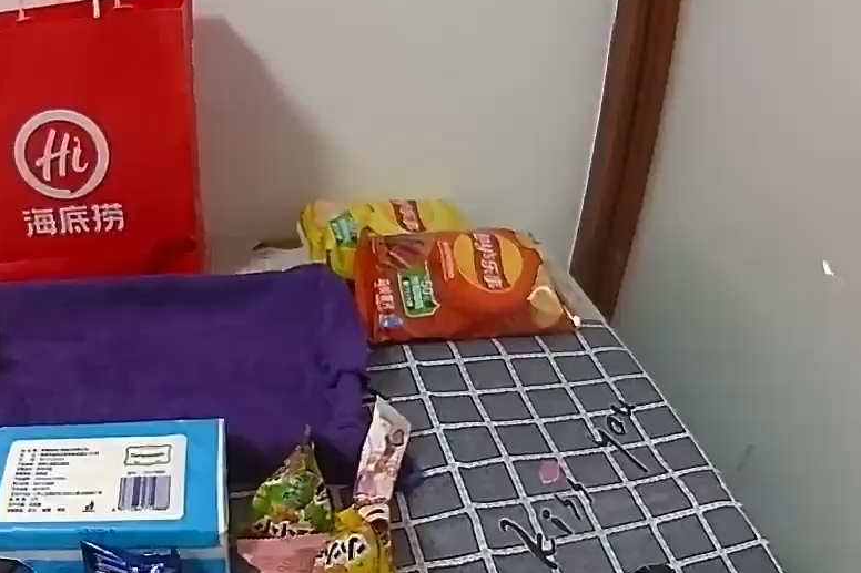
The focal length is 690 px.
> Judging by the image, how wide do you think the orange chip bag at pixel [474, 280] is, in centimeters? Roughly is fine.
10
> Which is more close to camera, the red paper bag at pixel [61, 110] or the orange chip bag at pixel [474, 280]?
red paper bag
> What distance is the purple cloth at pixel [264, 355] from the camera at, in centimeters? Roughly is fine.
56
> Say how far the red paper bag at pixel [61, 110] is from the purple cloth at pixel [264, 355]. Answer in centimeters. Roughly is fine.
26
